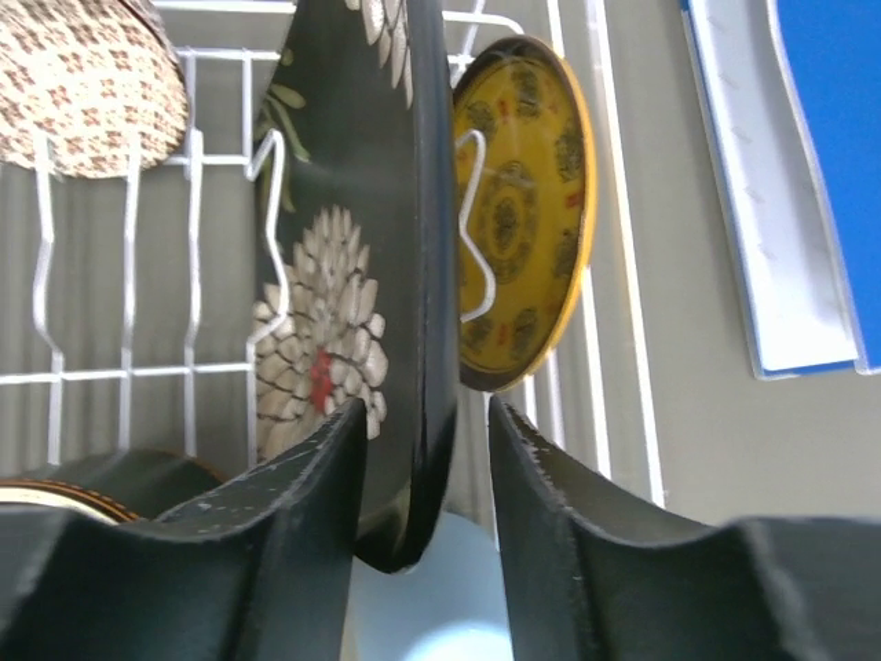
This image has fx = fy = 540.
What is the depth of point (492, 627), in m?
0.18
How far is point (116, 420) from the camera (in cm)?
27.5
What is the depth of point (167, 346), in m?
0.28
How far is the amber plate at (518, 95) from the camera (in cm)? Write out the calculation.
Actual size ~ 13.2 cm
Edges: (523, 37), (530, 373)
Size in the image = sqrt((530 - 523)**2 + (373 - 37)**2) = 336 px
Distance = focal length * actual size / size in the image = 540 * 13.2 / 336 = 21.2 cm
